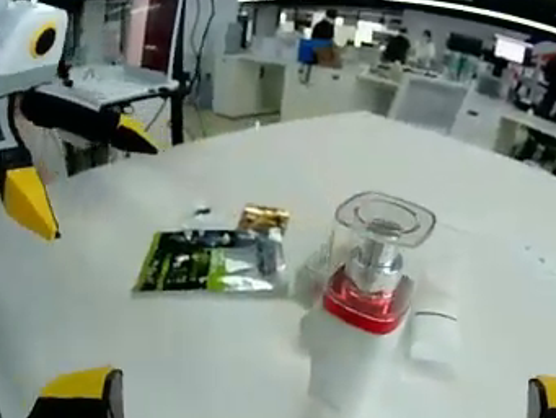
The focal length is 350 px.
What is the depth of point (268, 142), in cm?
75.0
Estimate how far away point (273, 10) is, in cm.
490.4
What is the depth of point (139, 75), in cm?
70.7
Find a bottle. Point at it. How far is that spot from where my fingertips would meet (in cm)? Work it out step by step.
Where the fingertips would meet: pixel (356, 360), depth: about 12.8 cm
Bottle: pixel (351, 330), depth: about 14.9 cm
Ahead = object depth - fingertip depth = 14.9 - 12.8 = 2.1 cm
Right of the fingertips: about -0.1 cm
Down from the fingertips: about -0.5 cm
Total distance = sqrt(ahead^2 + right^2 + down^2) = sqrt(2.1^2 + (-0.1)^2 + (-0.5)^2) = 2.2 cm
